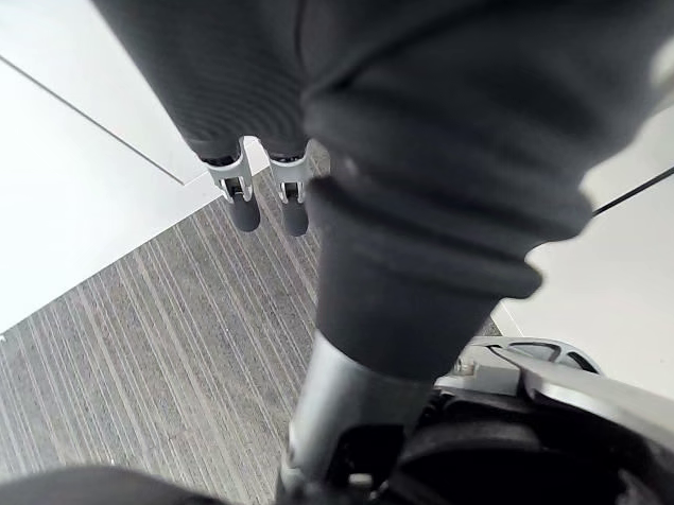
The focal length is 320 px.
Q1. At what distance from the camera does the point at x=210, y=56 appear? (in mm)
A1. Maybe 70 mm.

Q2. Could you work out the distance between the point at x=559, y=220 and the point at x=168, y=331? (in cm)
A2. Around 73.0 cm, point to point.

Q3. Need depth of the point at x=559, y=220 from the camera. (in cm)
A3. Maybe 6.5 cm.

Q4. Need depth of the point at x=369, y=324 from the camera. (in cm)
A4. Depth: 6.8 cm.

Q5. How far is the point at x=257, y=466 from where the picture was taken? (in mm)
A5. Depth: 606 mm.

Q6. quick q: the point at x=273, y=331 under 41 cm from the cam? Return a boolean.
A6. false

